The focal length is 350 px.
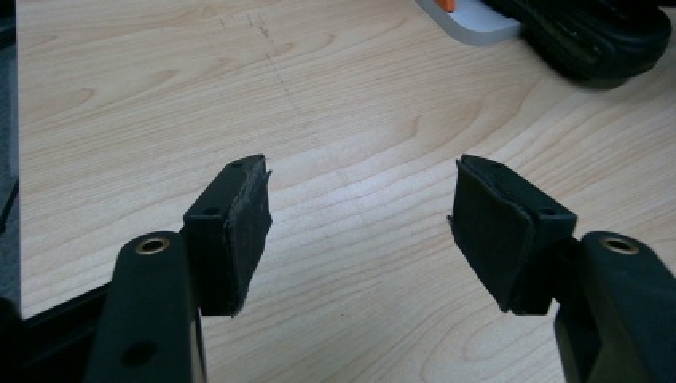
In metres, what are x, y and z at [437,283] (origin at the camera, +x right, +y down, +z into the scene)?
(0.049, 0.045, 0.169)

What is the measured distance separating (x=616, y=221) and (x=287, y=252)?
185 millimetres

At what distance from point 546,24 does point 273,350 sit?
0.930ft

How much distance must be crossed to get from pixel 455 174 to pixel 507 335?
8.9 centimetres

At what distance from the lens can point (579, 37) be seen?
237 mm

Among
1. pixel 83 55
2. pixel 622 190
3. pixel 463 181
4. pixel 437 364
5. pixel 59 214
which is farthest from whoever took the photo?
pixel 83 55

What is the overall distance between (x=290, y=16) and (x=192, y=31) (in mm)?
75

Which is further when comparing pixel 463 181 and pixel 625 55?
pixel 625 55

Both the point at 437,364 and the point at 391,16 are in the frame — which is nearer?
the point at 437,364

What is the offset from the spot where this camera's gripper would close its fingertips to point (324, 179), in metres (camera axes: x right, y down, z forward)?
(-0.012, -0.002, 0.087)

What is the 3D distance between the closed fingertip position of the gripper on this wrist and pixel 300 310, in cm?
8.0

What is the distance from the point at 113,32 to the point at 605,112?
353mm

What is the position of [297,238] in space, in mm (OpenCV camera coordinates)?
(-21, 24, 175)

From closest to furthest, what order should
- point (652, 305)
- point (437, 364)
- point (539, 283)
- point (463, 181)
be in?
point (652, 305) < point (539, 283) < point (463, 181) < point (437, 364)

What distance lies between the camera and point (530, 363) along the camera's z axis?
153 millimetres

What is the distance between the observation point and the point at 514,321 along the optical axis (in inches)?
6.37

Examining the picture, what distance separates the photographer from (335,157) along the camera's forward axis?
0.668 feet

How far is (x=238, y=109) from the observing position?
217 mm

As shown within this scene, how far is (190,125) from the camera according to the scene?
208 mm

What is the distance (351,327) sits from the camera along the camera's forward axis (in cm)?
15.5

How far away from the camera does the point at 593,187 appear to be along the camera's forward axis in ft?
0.677

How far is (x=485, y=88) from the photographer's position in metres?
0.245

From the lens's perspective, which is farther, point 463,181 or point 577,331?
point 463,181

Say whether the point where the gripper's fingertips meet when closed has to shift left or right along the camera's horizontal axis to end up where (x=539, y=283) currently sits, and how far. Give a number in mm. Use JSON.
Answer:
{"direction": "right", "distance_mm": 42}

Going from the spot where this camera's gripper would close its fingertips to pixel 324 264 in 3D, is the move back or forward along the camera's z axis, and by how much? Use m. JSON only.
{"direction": "forward", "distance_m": 0.062}

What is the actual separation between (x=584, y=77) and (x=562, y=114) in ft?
0.169

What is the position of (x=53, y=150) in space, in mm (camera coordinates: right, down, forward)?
(-159, -23, 191)
